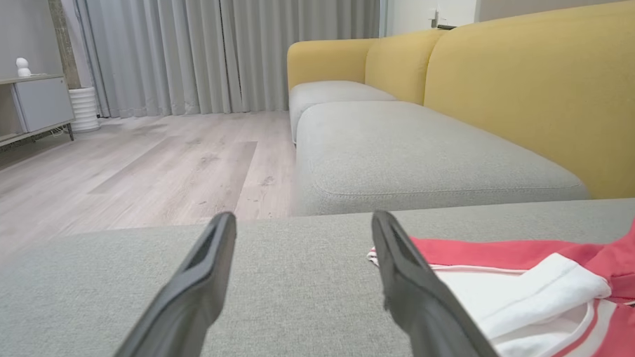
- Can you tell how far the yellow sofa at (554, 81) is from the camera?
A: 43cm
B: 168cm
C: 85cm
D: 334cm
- C
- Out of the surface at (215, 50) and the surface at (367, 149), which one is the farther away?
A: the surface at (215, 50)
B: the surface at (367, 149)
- A
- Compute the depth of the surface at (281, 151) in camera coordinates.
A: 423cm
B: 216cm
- B
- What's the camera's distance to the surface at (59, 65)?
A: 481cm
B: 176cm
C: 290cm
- C
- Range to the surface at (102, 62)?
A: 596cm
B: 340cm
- B
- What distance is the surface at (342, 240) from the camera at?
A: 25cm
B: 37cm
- B
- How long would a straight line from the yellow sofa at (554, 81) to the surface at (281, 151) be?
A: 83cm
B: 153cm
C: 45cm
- B
